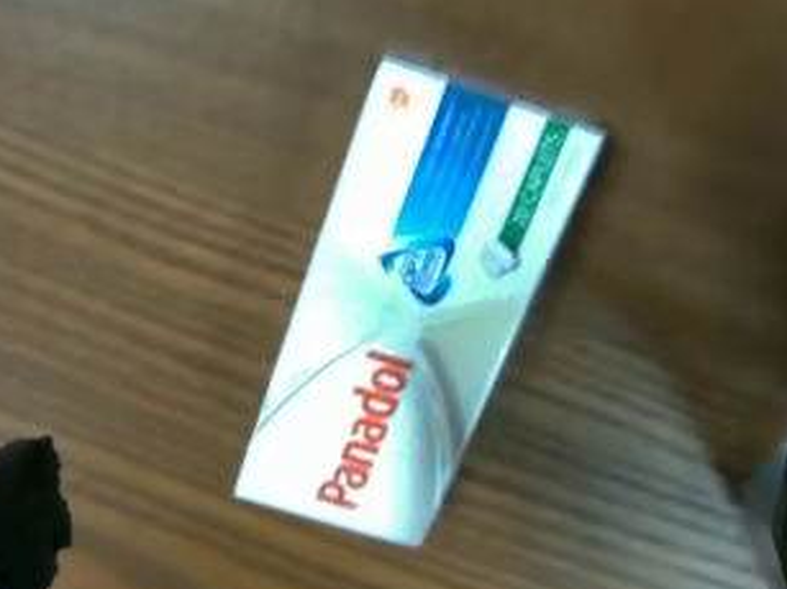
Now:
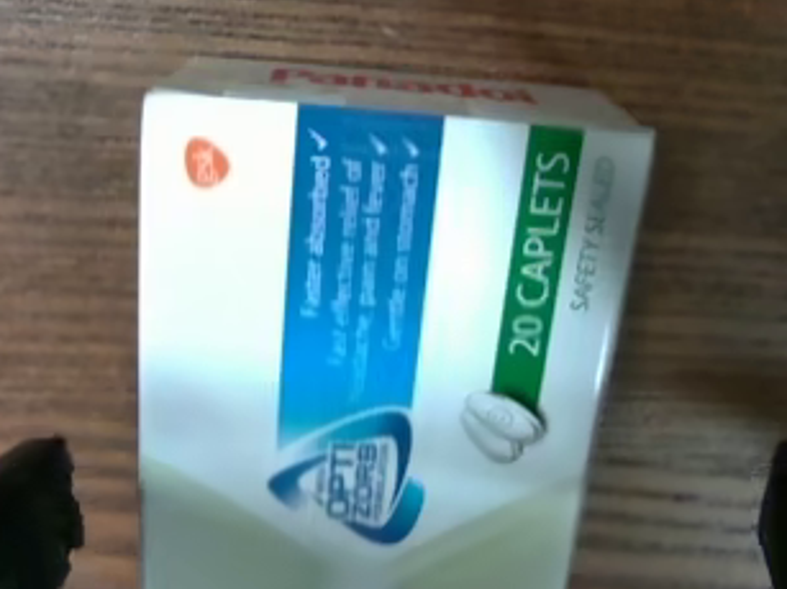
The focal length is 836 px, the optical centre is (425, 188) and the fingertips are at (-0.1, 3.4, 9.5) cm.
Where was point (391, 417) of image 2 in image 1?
[447, 240]
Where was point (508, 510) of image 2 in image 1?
[489, 303]
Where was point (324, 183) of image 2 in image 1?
[448, 120]
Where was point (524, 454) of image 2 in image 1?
[504, 276]
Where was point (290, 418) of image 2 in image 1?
[399, 228]
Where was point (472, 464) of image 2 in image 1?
[478, 274]
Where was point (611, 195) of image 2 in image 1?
[575, 161]
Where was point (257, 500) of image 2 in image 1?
[370, 265]
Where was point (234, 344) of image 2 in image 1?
[384, 186]
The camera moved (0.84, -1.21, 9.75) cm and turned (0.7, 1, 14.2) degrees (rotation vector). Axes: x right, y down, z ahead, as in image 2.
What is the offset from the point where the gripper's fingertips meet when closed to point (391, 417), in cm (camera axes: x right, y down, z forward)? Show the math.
In image 1: (447, 240)
Lens distortion: small
With the camera's turn undone = (447, 240) rotated by (-0.7, -1, -14.2) degrees = (446, 245)
Disparity in y = 245 - 417 = -172 px
Pixels from centre = 245 - 188 = 57 px
Depth = (focal length · move down - pixels from centre · move ahead) / disparity = (836 · (-1.21) - 57 · 9.75) / (-172) = (-1011.56 - 555.75) / (-172) = -1567.31 / (-172) = 9.1 cm
Right of the camera = (x - centre x) · depth / focal length = (391 - 425) · 9.1 / 836 = -0.4 cm
Down from the camera = (y - centre y) · depth / focal length = (417 - 188) · 9.1 / 836 = 2.5 cm
From the fingertips = (right, down, depth) - fingertips = (-0.4, 2.5, 9.1) - (-0.1, 3.4, 9.5) = (-0.3, -0.9, -0.4) cm
Would closing now pinch that exact spot? yes
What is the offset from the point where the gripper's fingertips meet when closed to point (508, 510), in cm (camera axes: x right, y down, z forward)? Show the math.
In image 1: (489, 303)
Lens distortion: small
With the camera's turn undone = (489, 303) rotated by (-0.7, -1, -14.2) degrees = (502, 296)
Disparity in y = 296 - 510 = -214 px
Pixels from centre = 296 - 188 = 108 px
Depth = (focal length · move down - pixels from centre · move ahead) / disparity = (836 · (-1.21) - 108 · 9.75) / (-214) = (-1011.56 - 1053) / (-214) = -2064.56 / (-214) = 9.6 cm
Right of the camera = (x - centre x) · depth / focal length = (508 - 425) · 9.6 / 836 = 1.0 cm
Down from the camera = (y - centre y) · depth / focal length = (510 - 188) · 9.6 / 836 = 3.7 cm
From the fingertips = (right, down, depth) - fingertips = (1.0, 3.7, 9.6) - (-0.1, 3.4, 9.5) = (1.1, 0.3, 0.1) cm
Would closing now pinch that exact spot? yes
